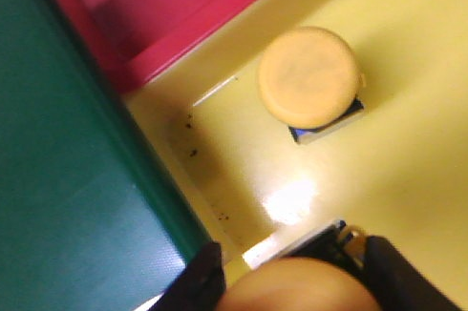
**Question:** I'd like the distance from the camera to the yellow button. Use mm. Number only.
**Answer:** 166

**Question:** What's the camera's distance to the yellow tray in mm? Number only.
**Answer:** 223

**Question:** The yellow button width in mm? Number only.
**Answer:** 36

